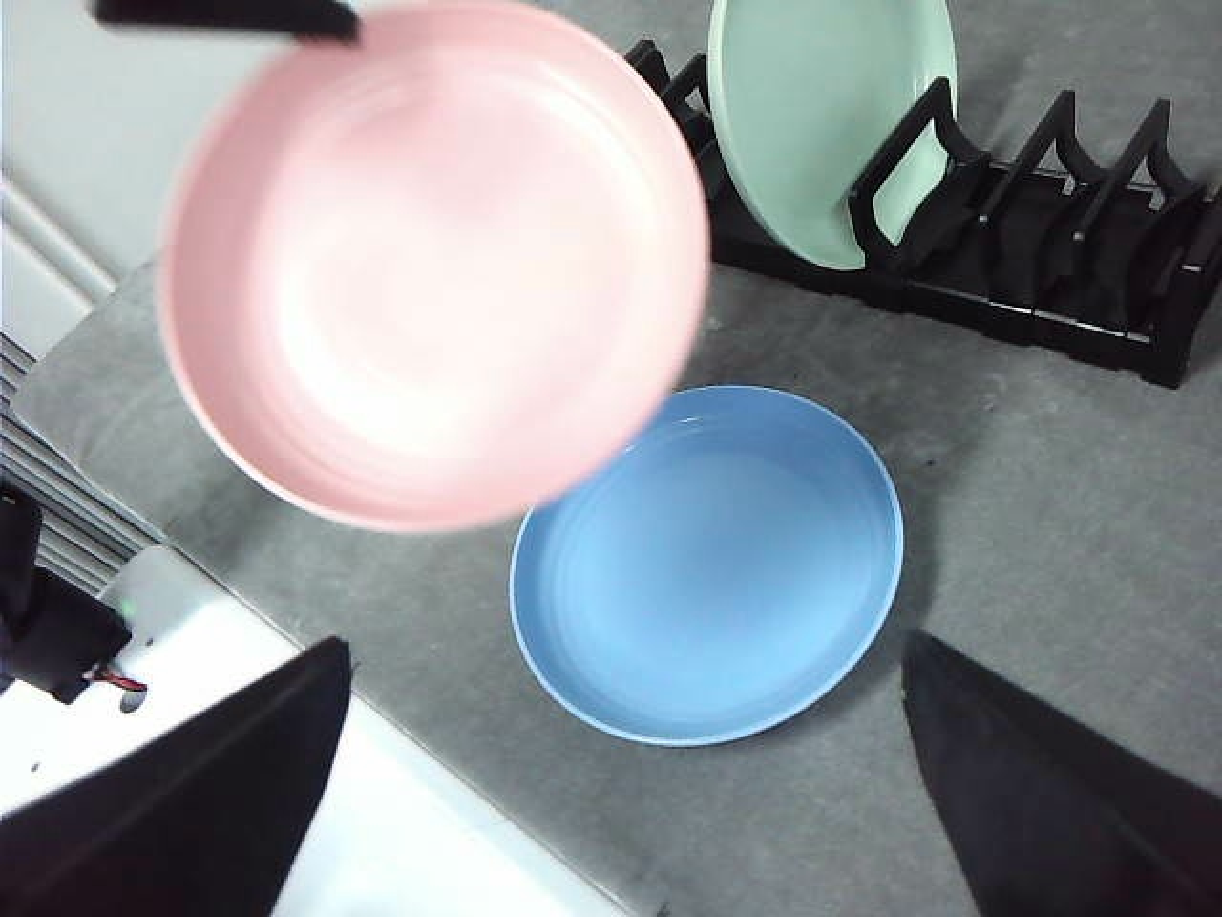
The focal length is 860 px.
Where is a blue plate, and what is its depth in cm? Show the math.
Pixel: (697, 593)
Opposite edges: (560, 700), (868, 446)
Size in the image = sqrt((868 - 560)^2 + (700 - 446)^2) = 399 px
True size ≈ 19.2 cm
Distance = focal length * true size / size in the image = 860 * 19.2 / 399 = 41.4 cm
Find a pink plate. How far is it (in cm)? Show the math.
Pixel: (434, 276)
Opposite edges: (178, 381), (687, 155)
Size in the image = sqrt((687 - 178)^2 + (381 - 155)^2) = 557 px
True size ≈ 20.5 cm
Distance = focal length * true size / size in the image = 860 * 20.5 / 557 = 31.7 cm
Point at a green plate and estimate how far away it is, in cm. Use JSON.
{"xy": [812, 77], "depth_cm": 47.7}
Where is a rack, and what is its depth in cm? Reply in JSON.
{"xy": [1089, 262], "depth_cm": 40.6}
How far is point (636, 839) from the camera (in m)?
0.378
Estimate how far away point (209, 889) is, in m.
0.089
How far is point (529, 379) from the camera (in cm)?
33.3
